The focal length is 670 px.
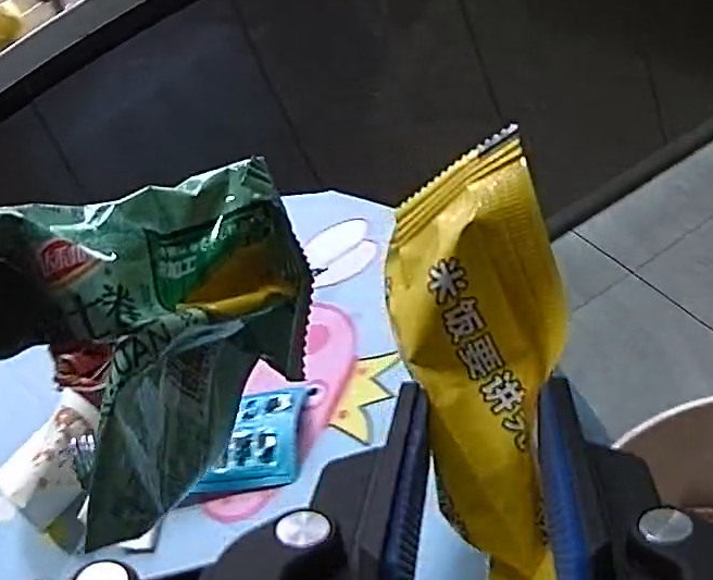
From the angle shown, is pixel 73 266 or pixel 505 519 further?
pixel 73 266

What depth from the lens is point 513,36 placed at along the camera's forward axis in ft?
3.464

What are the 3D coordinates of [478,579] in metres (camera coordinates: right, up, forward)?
(0.045, -0.118, 0.251)

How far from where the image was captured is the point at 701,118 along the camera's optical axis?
1.263m

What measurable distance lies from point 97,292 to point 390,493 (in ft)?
0.279

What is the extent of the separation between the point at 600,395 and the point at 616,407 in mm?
38

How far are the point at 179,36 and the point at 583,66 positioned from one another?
2.332 feet

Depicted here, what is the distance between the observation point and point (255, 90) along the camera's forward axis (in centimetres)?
98.5

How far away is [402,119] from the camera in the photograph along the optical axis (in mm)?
1074

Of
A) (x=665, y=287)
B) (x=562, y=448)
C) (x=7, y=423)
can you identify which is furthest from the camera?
(x=665, y=287)

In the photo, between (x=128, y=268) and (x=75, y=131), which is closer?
(x=128, y=268)

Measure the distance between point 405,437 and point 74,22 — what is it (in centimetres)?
94.9

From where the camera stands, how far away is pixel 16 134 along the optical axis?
905mm

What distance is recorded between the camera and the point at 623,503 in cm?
8.4

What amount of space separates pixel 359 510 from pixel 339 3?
3.216 feet

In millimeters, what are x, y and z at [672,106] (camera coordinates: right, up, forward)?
(639, 375, 1219)

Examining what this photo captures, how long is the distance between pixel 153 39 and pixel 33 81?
19.6 centimetres

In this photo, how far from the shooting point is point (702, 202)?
116.9 centimetres

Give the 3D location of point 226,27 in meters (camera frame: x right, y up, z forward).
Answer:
(-0.205, 0.379, 0.927)

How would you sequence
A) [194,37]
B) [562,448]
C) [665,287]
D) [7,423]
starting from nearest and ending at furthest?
[562,448] < [7,423] < [194,37] < [665,287]

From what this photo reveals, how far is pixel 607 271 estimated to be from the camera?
1.160m

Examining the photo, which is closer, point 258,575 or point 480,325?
point 258,575

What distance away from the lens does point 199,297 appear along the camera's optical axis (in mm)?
153
